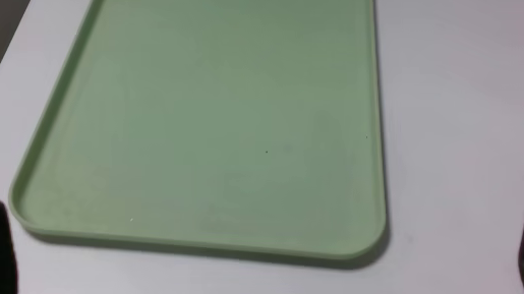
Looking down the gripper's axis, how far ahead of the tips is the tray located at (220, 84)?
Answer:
Roughly 38.4 centimetres
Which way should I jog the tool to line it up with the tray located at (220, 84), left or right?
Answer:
Left
